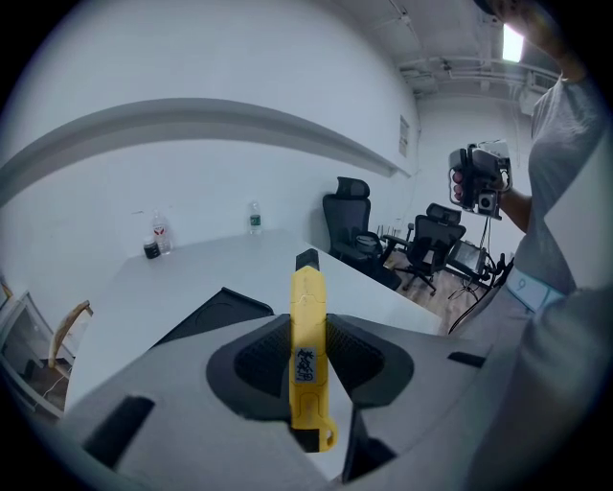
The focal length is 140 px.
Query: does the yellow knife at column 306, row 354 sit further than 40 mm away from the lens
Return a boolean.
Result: true
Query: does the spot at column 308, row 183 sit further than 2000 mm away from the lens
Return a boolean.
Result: false
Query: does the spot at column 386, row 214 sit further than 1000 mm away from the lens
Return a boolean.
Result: true
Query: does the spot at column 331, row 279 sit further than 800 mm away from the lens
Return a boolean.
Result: false
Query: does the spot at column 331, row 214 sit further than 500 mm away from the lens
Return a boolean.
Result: true
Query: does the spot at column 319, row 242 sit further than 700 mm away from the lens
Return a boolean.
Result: true
